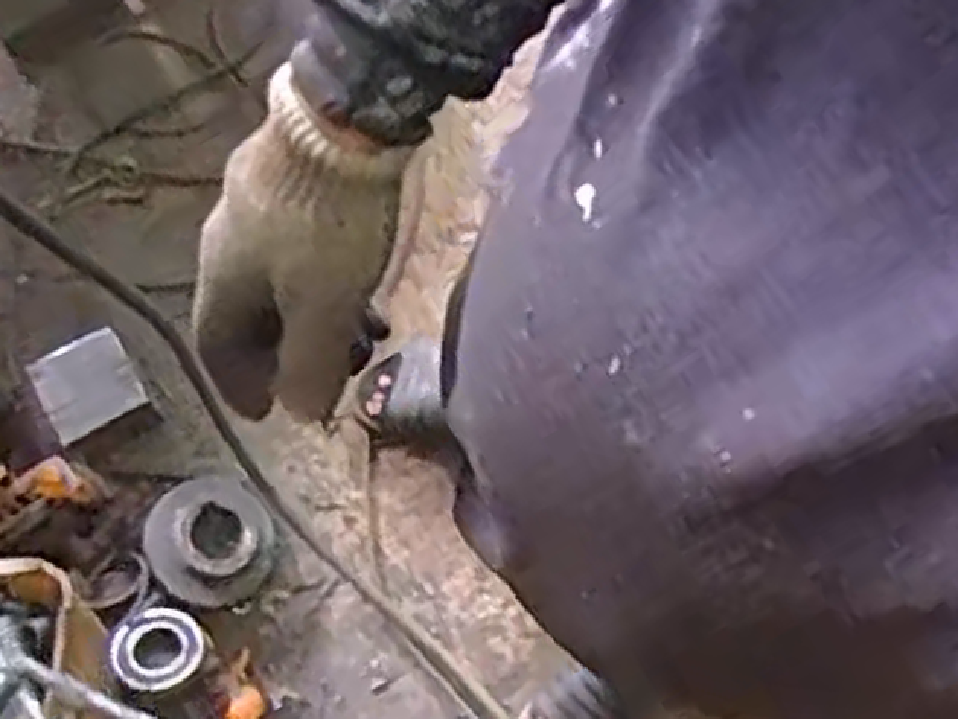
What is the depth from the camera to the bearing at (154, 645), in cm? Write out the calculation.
Edges: (108, 648), (212, 648)
Real span across the view ≈ 10.7 cm
Span in the image = 212 - 108 = 104 px
Focal length ≈ 1140 px
Depth = focal length × real span / span in the image = 1140 × 10.7 / 104 = 117.3 cm
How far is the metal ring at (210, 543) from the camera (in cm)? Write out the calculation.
Edges: (141, 543), (280, 543)
Real span across the view ≈ 14.8 cm
Span in the image = 280 - 141 = 139 px
Depth = focal length × real span / span in the image = 1140 × 14.8 / 139 = 121.4 cm
